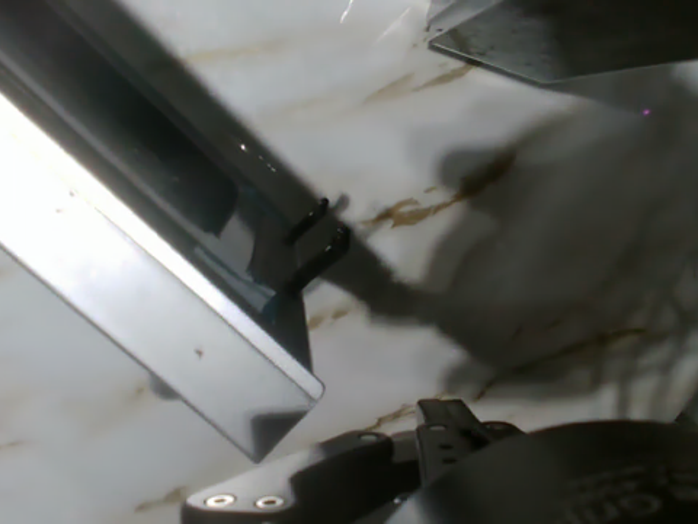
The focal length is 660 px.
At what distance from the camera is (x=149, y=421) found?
44.8 cm

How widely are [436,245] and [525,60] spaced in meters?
0.135

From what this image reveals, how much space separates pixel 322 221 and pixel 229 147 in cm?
7.7

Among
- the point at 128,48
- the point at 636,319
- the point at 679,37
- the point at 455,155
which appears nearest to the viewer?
the point at 679,37

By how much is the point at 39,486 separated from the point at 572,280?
15.56 inches

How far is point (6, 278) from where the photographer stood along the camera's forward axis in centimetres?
41.9

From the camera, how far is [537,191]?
1.466 feet

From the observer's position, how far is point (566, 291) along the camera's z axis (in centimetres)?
46.4

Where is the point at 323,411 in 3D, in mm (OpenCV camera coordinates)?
(-18, 105, 461)

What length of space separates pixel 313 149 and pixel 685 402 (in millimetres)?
328

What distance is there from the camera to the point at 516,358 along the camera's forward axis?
470 millimetres

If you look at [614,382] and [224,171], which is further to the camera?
[614,382]

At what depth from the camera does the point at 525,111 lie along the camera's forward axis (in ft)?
1.428

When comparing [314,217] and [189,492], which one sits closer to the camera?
[314,217]

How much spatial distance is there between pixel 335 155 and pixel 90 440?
255mm

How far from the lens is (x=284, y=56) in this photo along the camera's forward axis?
0.411m

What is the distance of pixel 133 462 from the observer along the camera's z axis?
45.3 centimetres

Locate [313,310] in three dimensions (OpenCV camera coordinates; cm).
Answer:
(-2.4, 3.3, 44.7)

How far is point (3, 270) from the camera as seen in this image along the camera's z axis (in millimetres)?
418

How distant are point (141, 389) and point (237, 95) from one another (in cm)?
20.6

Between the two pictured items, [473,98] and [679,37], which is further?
[473,98]

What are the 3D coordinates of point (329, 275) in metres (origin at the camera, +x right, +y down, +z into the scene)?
(-0.013, 0.009, 0.443)

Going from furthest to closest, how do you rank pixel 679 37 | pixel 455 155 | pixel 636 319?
pixel 636 319 → pixel 455 155 → pixel 679 37
